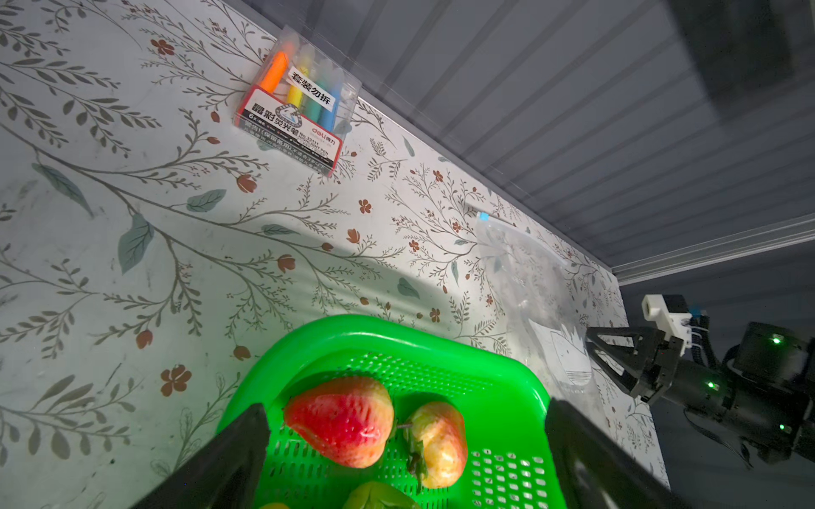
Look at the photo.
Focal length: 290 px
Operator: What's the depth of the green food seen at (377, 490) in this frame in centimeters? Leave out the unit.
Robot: 19.3
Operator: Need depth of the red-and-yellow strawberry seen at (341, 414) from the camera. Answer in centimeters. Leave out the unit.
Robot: 18.4
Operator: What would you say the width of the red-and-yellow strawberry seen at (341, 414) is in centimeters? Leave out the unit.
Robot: 5.9
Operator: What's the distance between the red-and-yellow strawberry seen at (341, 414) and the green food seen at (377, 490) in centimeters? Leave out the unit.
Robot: 5.8
